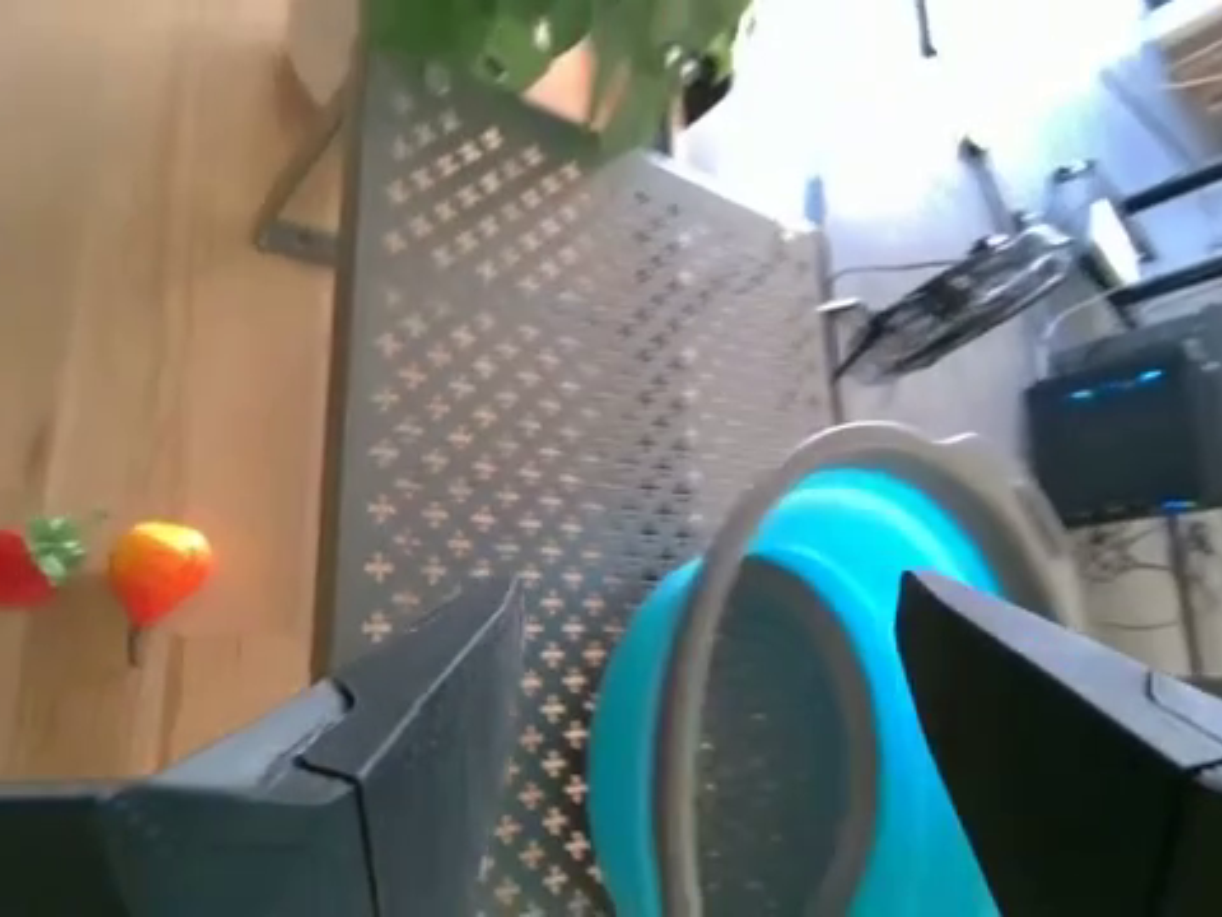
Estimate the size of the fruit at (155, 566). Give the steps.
Real size: about 3.1 cm
Endpoints: (128, 531), (183, 601)
Apparent size = sqrt((183 - 128)^2 + (601 - 531)^2) = 89 px
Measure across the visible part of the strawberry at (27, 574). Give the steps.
Real size: about 2.6 cm
Endpoints: (15, 530), (36, 603)
Apparent size = sqrt((36 - 15)^2 + (603 - 530)^2) = 76 px
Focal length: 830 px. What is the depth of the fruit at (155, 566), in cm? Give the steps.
Distance = focal length * real size / apparent size = 830 * 3.1 / 89 = 28.9 cm
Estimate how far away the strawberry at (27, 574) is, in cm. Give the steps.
Distance = focal length * real size / apparent size = 830 * 2.6 / 76 = 28.4 cm
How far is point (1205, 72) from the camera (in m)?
3.647
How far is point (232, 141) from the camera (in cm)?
35.6
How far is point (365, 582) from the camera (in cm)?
21.8
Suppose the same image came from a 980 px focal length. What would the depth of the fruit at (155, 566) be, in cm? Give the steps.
Distance = focal length * real size / apparent size = 980 * 3.1 / 89 = 34.1 cm
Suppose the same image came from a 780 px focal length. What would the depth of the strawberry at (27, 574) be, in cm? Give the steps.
Distance = focal length * real size / apparent size = 780 * 2.6 / 76 = 26.7 cm
